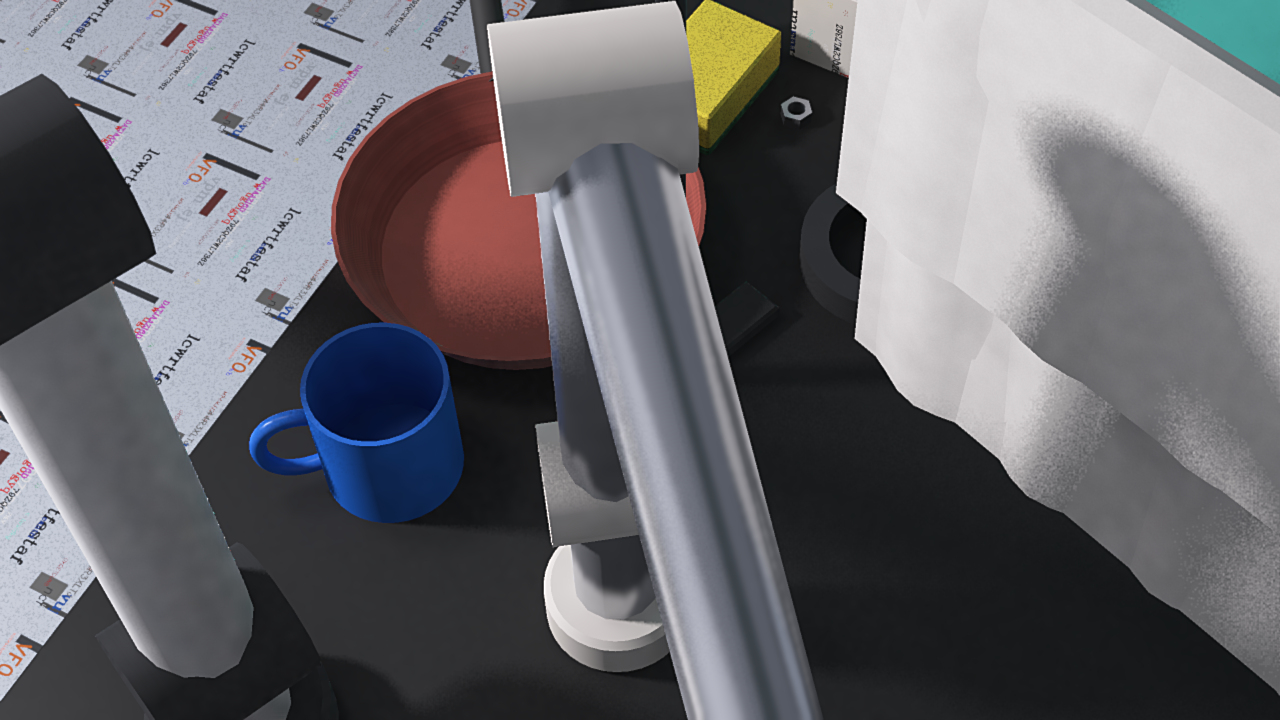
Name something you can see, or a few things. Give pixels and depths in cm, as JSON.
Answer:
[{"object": "mug", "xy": [375, 405], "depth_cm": 112.4}]

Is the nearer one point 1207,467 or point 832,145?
point 1207,467

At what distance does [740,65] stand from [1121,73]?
600 mm

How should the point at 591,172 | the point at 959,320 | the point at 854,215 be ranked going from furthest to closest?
the point at 854,215, the point at 959,320, the point at 591,172

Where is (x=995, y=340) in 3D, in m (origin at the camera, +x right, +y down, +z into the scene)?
(0.170, -0.009, 0.872)

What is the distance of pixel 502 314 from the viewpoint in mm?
1166

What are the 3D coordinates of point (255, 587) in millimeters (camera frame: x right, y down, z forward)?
(-191, 113, 905)

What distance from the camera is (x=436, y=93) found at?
4.009ft

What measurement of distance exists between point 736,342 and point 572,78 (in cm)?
52.4

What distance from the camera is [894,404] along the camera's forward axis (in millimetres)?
1126

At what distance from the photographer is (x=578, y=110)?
0.63 meters

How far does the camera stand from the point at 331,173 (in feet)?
6.81

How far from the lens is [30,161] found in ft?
2.05

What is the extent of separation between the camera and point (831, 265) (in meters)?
1.16

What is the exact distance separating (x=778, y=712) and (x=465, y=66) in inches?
63.69

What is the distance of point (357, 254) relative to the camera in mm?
1166

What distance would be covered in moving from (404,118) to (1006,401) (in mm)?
498

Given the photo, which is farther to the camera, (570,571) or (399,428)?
(399,428)
